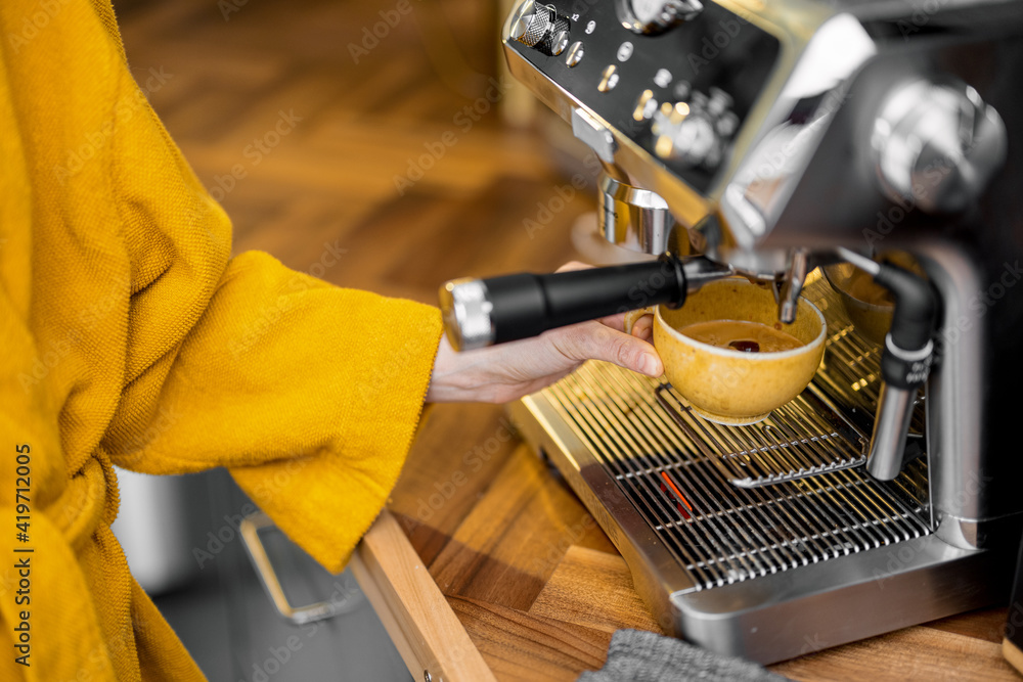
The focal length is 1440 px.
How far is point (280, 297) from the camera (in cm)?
110.0
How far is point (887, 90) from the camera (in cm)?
79.0
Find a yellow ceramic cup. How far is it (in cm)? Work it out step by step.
Location: (727, 367)
Endpoints: (625, 328), (817, 365)
Size in the image = √((817 − 625)² + (365 − 328)²) = 196 px
Actual size ≈ 13.2 cm
Distance = focal length × actual size ÷ size in the image = 1440 × 13.2 ÷ 196 = 97.0 cm
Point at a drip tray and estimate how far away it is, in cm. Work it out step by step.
Location: (735, 478)
Endpoints: (544, 416), (928, 533)
Size in the image = √((928 − 544)² + (533 − 416)²) = 401 px
Actual size ≈ 28.2 cm
Distance = focal length × actual size ÷ size in the image = 1440 × 28.2 ÷ 401 = 101.3 cm
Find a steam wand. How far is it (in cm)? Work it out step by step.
Location: (898, 360)
Endpoints: (890, 479), (902, 270)
Size in the image = √((902 − 890)² + (479 − 270)²) = 209 px
Actual size ≈ 12.7 cm
Distance = focal length × actual size ÷ size in the image = 1440 × 12.7 ÷ 209 = 87.5 cm
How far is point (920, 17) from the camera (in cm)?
81.0
